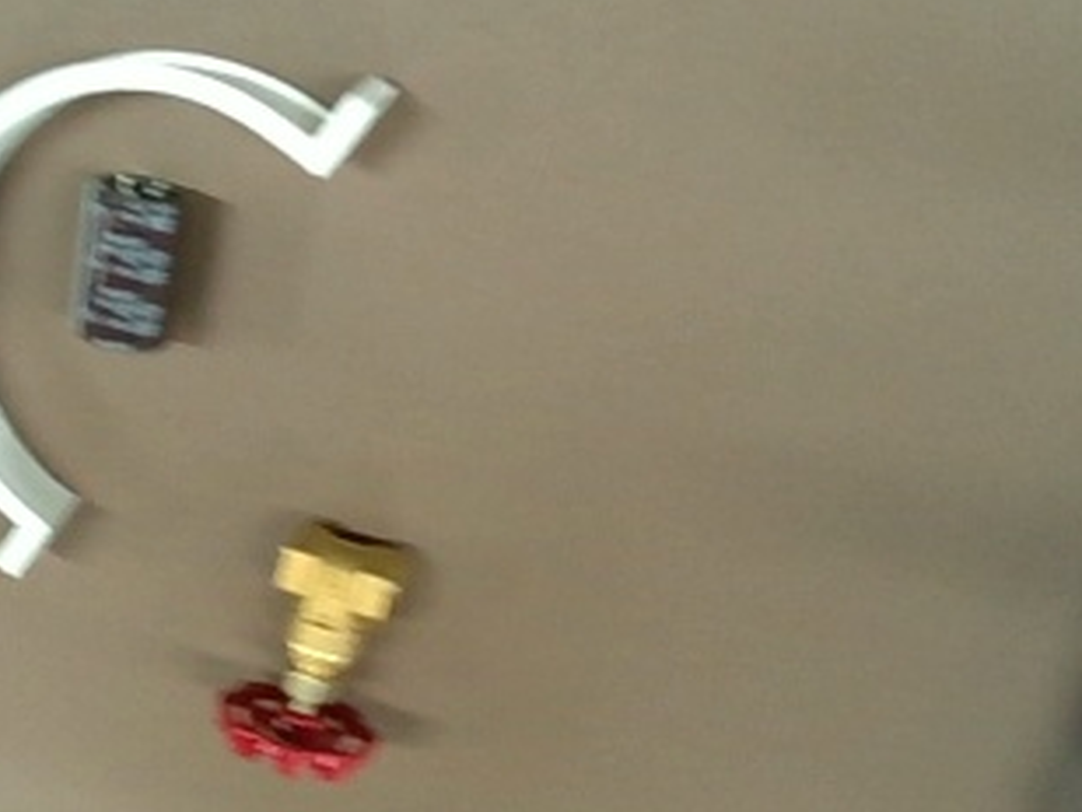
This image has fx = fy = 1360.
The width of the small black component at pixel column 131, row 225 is 2.8 cm.
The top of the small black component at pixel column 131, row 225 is 2.9 cm above the table.
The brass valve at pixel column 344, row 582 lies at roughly 41.4 cm from the camera.
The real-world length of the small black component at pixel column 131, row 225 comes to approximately 5.1 cm.
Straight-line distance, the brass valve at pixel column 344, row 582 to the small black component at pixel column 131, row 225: 12.3 cm.
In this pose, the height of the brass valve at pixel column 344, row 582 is 2.8 cm.
